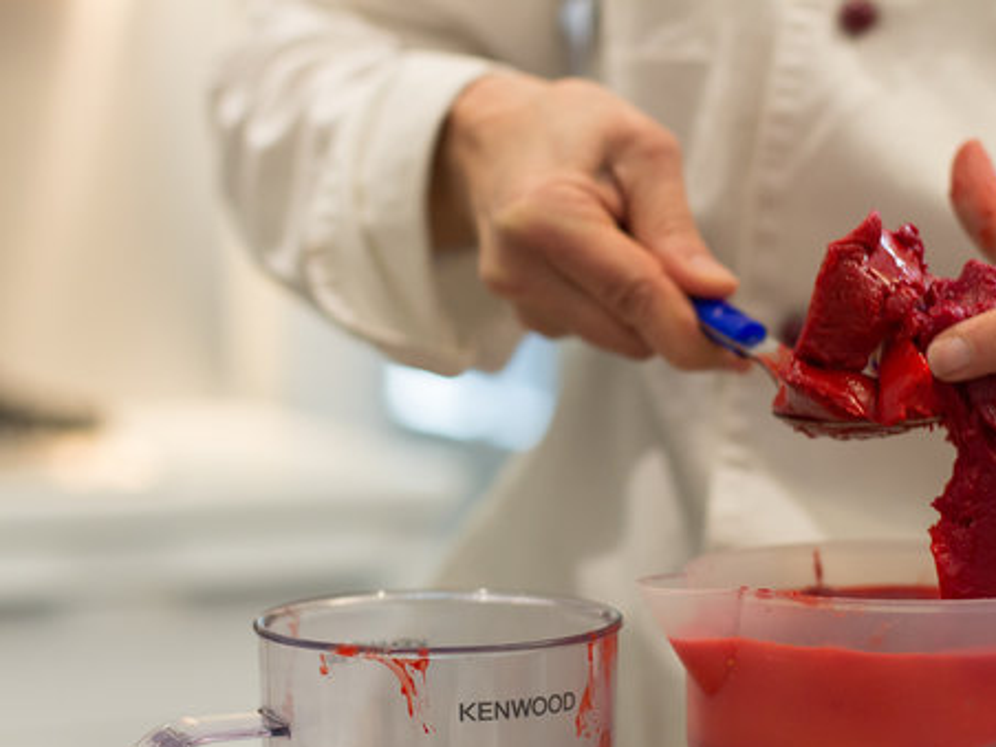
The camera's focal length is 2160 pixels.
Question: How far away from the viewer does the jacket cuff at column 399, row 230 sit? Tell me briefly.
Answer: 79.4 cm or so.

